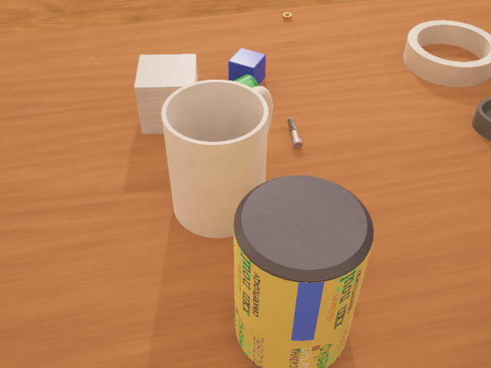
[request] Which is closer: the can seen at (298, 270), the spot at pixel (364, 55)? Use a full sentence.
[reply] Checking the can seen at (298, 270) against the spot at pixel (364, 55), the one with less depth is the can seen at (298, 270).
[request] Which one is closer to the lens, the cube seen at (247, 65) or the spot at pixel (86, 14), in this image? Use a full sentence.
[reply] Between the cube seen at (247, 65) and the spot at pixel (86, 14), the one closer to the camera is the cube seen at (247, 65).
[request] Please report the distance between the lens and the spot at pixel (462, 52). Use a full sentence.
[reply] Relative to the camera, the spot at pixel (462, 52) sits at a depth of 610 millimeters.
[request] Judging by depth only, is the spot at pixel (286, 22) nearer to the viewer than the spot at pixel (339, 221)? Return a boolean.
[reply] false
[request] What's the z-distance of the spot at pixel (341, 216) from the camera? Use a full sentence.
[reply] From the viewpoint of this photo, the spot at pixel (341, 216) is 288 millimeters away.
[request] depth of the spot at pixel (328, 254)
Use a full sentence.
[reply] Judging by eye, the spot at pixel (328, 254) is 270 millimeters from the camera.
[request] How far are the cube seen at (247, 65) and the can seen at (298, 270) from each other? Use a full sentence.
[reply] Taking depth into account, the cube seen at (247, 65) and the can seen at (298, 270) are 317 millimeters apart.
